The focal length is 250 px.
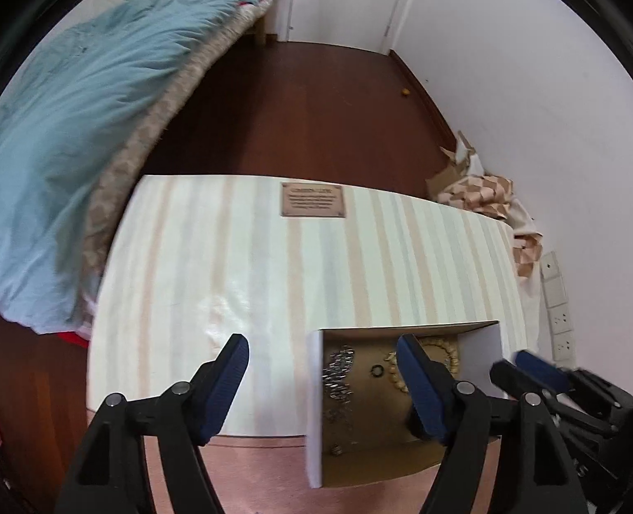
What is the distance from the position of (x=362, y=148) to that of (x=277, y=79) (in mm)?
729

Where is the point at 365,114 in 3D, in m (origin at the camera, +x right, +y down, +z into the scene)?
(0.245, -0.726, 1.123)

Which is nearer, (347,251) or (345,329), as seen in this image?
(345,329)

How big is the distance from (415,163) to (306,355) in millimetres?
1053

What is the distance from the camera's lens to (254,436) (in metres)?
0.19

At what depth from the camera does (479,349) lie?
206 mm

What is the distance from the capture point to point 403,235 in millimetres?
294

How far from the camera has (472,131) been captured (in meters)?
0.92

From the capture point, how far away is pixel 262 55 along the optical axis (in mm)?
1336

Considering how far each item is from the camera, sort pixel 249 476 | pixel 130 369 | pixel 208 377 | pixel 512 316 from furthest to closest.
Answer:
pixel 512 316 → pixel 130 369 → pixel 249 476 → pixel 208 377

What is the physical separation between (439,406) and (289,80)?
1.57 m

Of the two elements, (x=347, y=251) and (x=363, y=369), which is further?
(x=347, y=251)

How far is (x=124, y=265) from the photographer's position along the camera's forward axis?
9.09 inches

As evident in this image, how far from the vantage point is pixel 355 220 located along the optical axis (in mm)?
292

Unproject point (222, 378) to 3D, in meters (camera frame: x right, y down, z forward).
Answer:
(-0.034, 0.044, 0.079)

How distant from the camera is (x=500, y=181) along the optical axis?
0.61 m

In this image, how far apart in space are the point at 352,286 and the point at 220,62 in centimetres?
182.6
